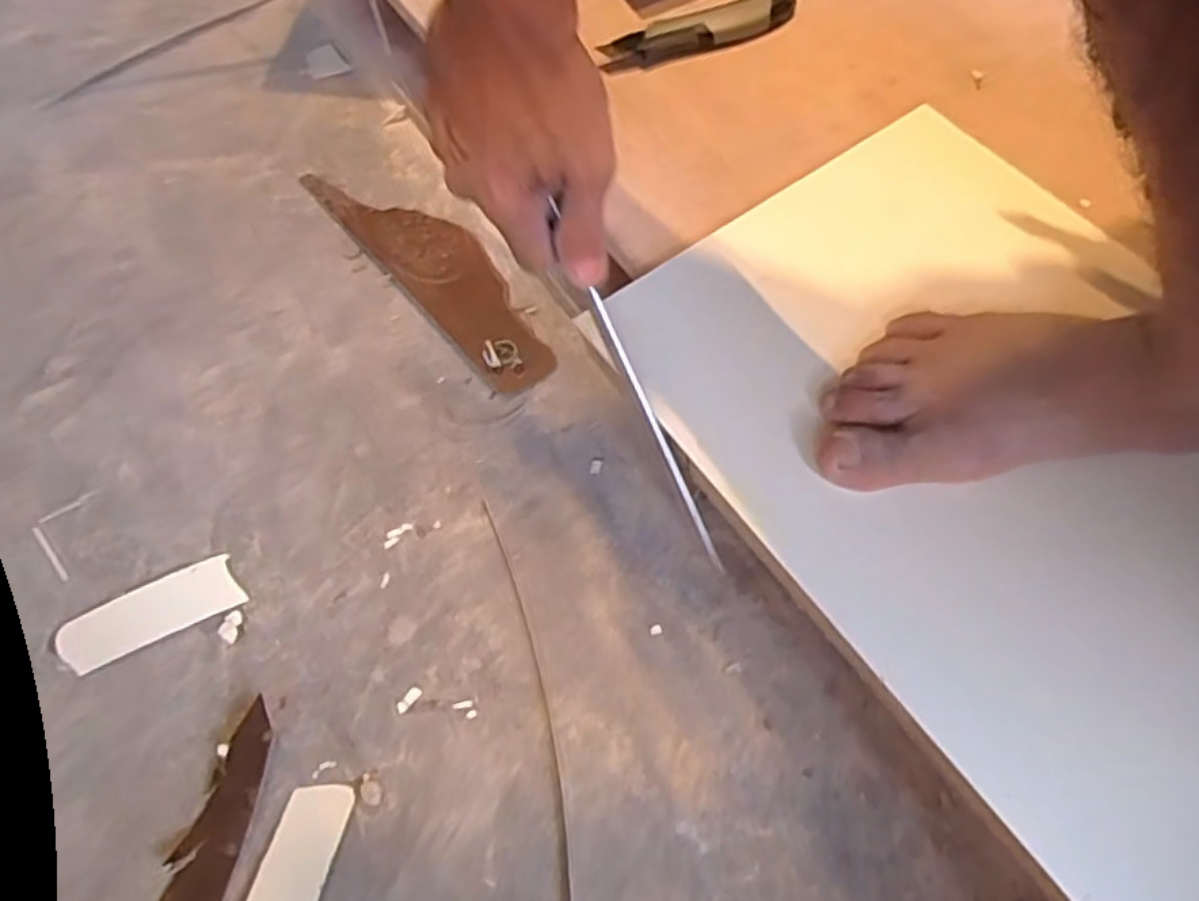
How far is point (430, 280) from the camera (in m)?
0.703
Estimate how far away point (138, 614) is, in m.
0.567
